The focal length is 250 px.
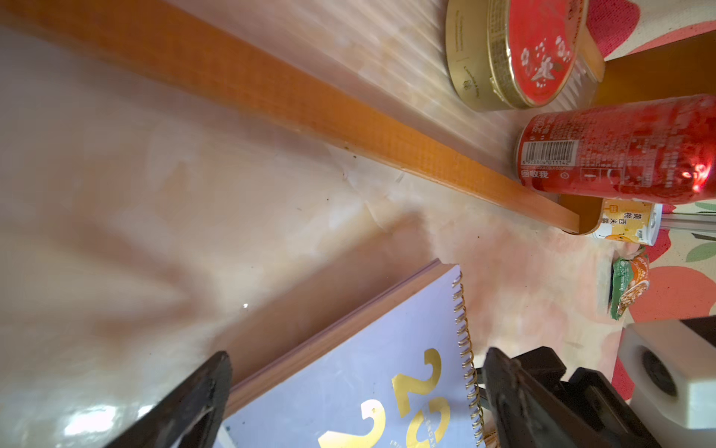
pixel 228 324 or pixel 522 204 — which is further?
pixel 522 204

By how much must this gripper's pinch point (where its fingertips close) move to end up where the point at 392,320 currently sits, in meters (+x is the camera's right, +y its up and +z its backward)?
(0.019, 0.004, -0.027)

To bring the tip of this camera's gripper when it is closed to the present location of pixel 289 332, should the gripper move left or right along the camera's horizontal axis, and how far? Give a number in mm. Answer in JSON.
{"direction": "left", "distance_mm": 33}

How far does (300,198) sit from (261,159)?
2.4 cm

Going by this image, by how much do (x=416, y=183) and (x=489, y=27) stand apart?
0.089 meters

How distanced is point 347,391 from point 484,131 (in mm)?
201

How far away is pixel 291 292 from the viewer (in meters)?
0.128

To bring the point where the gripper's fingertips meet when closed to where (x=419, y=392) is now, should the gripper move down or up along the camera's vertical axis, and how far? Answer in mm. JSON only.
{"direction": "down", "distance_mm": 37}

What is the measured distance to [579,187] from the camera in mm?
196

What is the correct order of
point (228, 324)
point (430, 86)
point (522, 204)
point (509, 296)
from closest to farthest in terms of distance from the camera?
point (228, 324)
point (430, 86)
point (522, 204)
point (509, 296)

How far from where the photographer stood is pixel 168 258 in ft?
0.323

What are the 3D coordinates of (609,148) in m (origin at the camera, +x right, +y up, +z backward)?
(0.176, 0.046, -0.171)

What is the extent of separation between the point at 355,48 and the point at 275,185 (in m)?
0.082

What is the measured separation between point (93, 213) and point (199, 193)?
0.032 m

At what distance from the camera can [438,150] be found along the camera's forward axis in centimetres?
14.3

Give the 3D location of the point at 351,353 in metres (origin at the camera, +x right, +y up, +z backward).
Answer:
(-0.001, -0.058, -0.115)

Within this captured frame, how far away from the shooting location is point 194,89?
7.8 centimetres

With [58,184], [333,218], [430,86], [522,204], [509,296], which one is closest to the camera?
[58,184]

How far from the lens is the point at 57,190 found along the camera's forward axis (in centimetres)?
8.1

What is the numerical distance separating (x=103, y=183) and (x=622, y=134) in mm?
281

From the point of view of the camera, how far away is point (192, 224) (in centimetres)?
10.1

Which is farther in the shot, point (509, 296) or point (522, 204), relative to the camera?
point (509, 296)

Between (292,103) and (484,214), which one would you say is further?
(484,214)

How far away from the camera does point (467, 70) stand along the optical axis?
160 mm

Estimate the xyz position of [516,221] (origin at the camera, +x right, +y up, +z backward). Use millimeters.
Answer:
(169, -2, -259)

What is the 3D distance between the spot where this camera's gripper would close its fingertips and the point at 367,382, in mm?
33

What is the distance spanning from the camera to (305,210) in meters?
0.127
